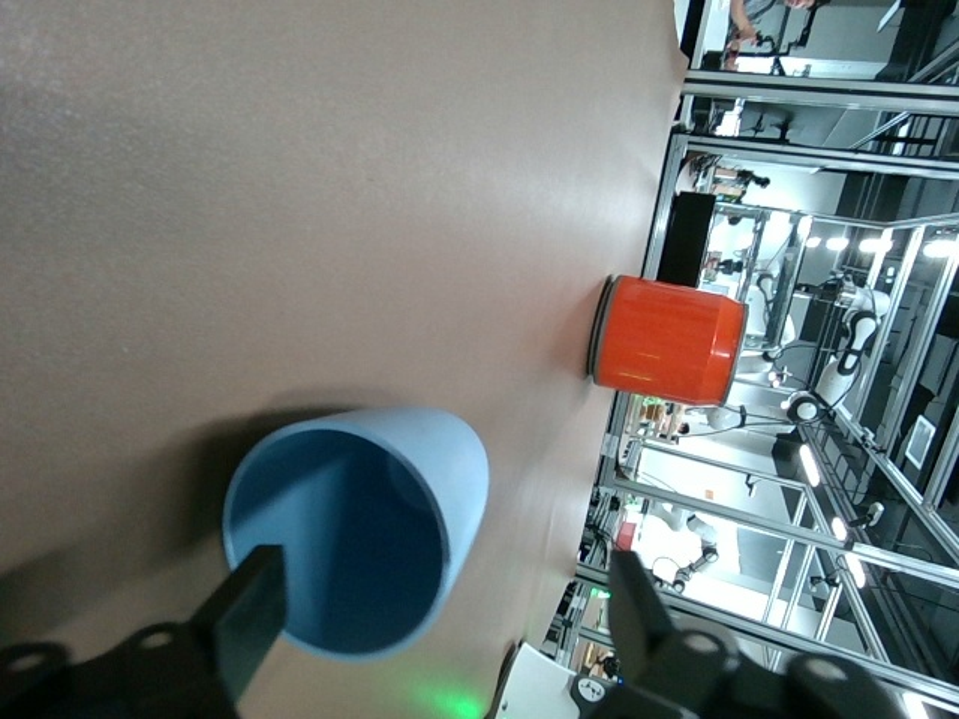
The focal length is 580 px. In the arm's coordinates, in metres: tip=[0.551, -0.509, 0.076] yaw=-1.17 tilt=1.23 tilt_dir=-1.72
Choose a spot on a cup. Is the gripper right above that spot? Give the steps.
Cup: pixel (360, 534)
Where the gripper would land: (239, 510)
Error right in the picture ≈ 0.038 m
Error up in the picture ≈ -0.049 m
Picture right, in the arm's axes = (cos(yaw), sin(yaw)) = (cos(-1.17), sin(-1.17)) = (0.390, -0.921)
Picture up, in the arm's axes = (-sin(yaw), cos(yaw)) = (0.921, 0.390)
Move = error right × picture right + error up × picture up = 0.038 × (0.390, -0.921) + (-0.049) × (0.921, 0.390) = (-0.030, -0.054) m
New position = tip + move = (0.551, -0.509) + (-0.030, -0.054) = (0.521, -0.563) m
Distance to move = √((-0.030)² + (-0.054)²) = 0.062 m
Lined up (within 0.02 m)? 0.062 ≥ 0.02, so no
